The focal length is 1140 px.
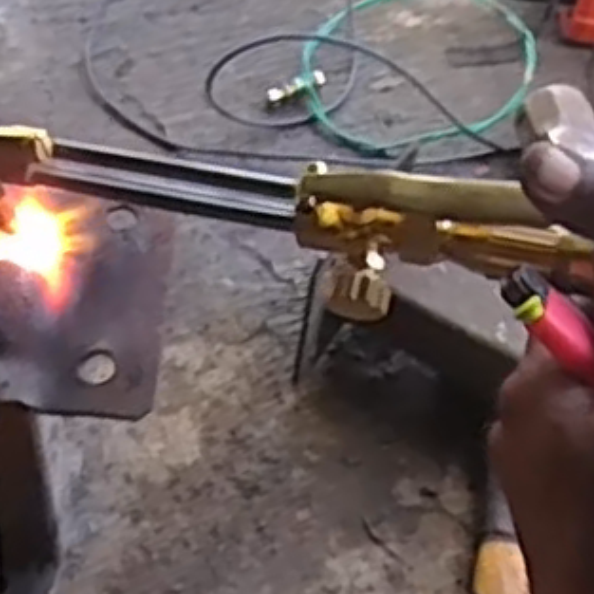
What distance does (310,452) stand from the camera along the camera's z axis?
756 mm

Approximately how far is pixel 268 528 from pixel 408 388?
0.490ft

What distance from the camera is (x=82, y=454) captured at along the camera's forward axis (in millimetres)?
726

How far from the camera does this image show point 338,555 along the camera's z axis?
712mm

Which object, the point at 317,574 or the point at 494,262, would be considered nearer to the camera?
the point at 494,262

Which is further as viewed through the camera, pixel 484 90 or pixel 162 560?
pixel 484 90

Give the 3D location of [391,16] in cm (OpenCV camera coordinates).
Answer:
(8.5, -25.3, 103.3)

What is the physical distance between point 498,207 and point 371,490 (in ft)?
1.247

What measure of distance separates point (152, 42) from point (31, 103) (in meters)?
0.135

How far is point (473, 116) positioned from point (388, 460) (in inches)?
13.31

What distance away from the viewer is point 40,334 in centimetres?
51.6

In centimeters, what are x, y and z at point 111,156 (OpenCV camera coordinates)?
(-7.4, -5.6, 45.1)

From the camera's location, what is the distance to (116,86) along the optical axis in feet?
3.145

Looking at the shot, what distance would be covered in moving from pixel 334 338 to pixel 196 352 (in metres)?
0.101

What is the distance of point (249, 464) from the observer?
74.7cm

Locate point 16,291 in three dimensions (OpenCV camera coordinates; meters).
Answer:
(-0.130, -0.003, 0.525)

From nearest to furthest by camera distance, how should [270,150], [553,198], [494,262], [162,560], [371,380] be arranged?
[553,198] → [494,262] → [162,560] → [371,380] → [270,150]

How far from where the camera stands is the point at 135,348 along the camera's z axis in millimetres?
508

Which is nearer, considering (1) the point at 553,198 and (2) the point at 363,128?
(1) the point at 553,198

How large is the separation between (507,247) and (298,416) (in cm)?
38.4

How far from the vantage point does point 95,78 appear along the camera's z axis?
3.161 feet

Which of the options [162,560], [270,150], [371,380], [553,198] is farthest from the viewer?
[270,150]

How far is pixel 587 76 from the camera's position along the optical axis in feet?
3.300
